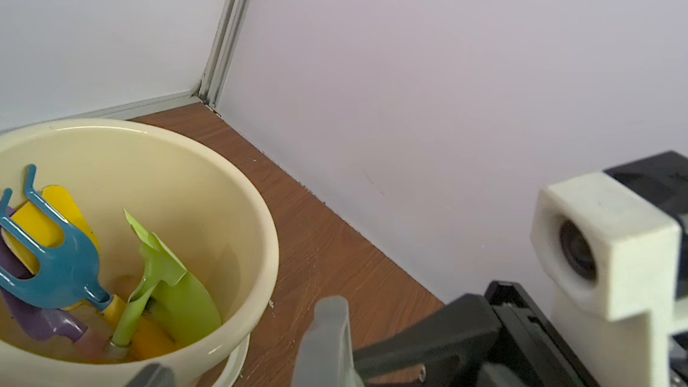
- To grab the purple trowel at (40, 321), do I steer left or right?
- Left
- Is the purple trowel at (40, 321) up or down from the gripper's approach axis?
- Down
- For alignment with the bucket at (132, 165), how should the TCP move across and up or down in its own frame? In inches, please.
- 6.6 inches left / 3.6 inches down
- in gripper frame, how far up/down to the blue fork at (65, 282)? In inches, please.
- 5.3 inches down
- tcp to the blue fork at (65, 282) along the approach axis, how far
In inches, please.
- 6.3 inches
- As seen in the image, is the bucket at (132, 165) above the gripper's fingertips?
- Yes
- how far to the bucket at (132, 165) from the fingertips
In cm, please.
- 31.1 centimetres
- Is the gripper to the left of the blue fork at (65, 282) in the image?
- No
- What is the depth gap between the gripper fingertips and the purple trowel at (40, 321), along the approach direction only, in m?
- 0.139 metres
